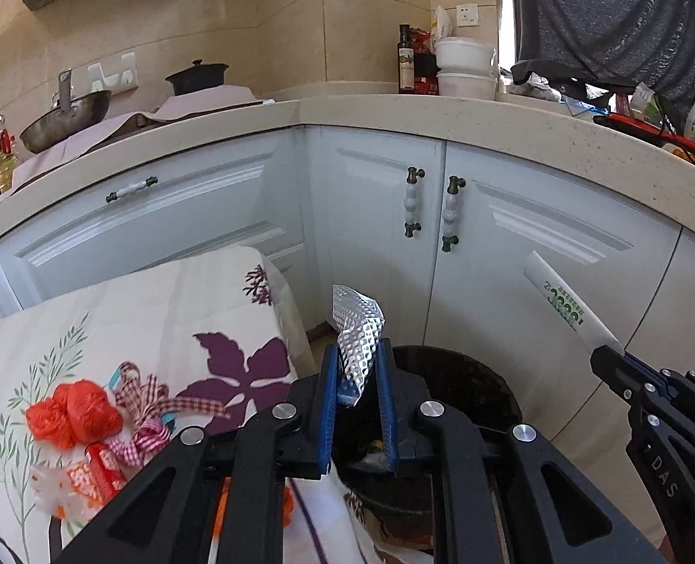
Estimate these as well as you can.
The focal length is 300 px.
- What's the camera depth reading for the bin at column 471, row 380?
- It's about 42.4 cm away.
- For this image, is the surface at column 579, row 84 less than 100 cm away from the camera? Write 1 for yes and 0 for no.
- 1
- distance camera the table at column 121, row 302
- 29.2 cm.
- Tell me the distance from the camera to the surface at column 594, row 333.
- I'd say 12.9 cm.
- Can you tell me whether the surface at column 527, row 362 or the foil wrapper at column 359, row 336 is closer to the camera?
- It's the foil wrapper at column 359, row 336.
